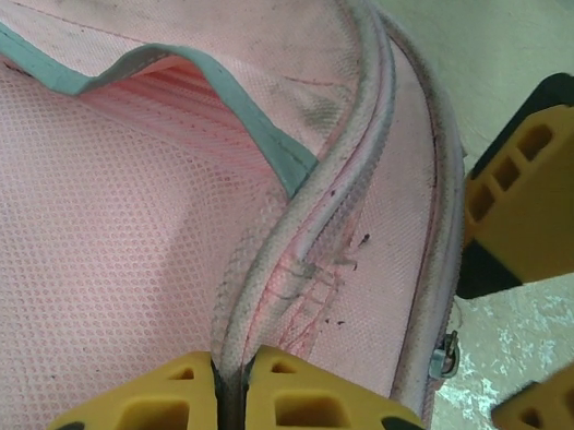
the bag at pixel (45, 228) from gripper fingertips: 2.8 inches.
